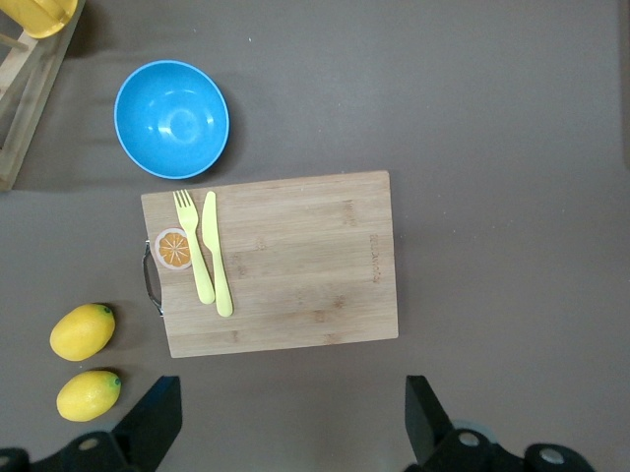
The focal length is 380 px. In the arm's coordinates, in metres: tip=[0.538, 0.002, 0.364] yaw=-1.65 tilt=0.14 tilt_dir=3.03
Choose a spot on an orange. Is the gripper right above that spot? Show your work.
Orange: pixel (171, 241)
Going straight down, the gripper lands at: (311, 226)
Gap right in the picture ≈ -0.188 m
Gap up in the picture ≈ -0.015 m
Picture right, in the arm's axes = (cos(yaw), sin(yaw)) = (cos(-1.65), sin(-1.65)) = (-0.079, -0.997)
Picture up, in the arm's axes = (-sin(yaw), cos(yaw)) = (0.997, -0.079)
Move = gap right × picture right + gap up × picture up = -0.188 × (-0.079, -0.997) + (-0.015) × (0.997, -0.079) = (0.000, 0.189) m
Goal = tip + move = (0.538, 0.002) + (0.000, 0.189) = (0.538, 0.191) m
Distance to move = √(0.000² + 0.189²) = 0.189 m
Lined up (within 0.02 m)? 0.189 ≥ 0.02, so no
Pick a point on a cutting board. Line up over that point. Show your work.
Cutting board: pixel (307, 241)
Going straight down, the gripper lands at: (311, 226)
Gap right in the picture ≈ -0.006 m
Gap up in the picture ≈ -0.020 m
Picture right, in the arm's axes = (cos(yaw), sin(yaw)) = (cos(-1.65), sin(-1.65)) = (-0.079, -0.997)
Picture up, in the arm's axes = (-sin(yaw), cos(yaw)) = (0.997, -0.079)
Move = gap right × picture right + gap up × picture up = -0.006 × (-0.079, -0.997) + (-0.020) × (0.997, -0.079) = (-0.019, 0.008) m
Goal = tip + move = (0.538, 0.002) + (-0.019, 0.008) = (0.519, 0.010) m
Distance to move = √((-0.019)² + 0.008²) = 0.021 m
Lined up before moving (within 0.02 m)? 0.021 ≥ 0.02, so no
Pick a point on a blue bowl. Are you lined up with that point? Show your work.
Blue bowl: pixel (171, 118)
Going straight down, the gripper lands at: (311, 226)
Gap right in the picture ≈ -0.174 m
Gap up in the picture ≈ 0.145 m
Picture right, in the arm's axes = (cos(yaw), sin(yaw)) = (cos(-1.65), sin(-1.65)) = (-0.079, -0.997)
Picture up, in the arm's axes = (-sin(yaw), cos(yaw)) = (0.997, -0.079)
Move = gap right × picture right + gap up × picture up = -0.174 × (-0.079, -0.997) + 0.145 × (0.997, -0.079) = (0.158, 0.162) m
Goal = tip + move = (0.538, 0.002) + (0.158, 0.162) = (0.696, 0.164) m
Distance to move = √(0.158² + 0.162²) = 0.226 m
Lined up (within 0.02 m)? 0.226 ≥ 0.02, so no
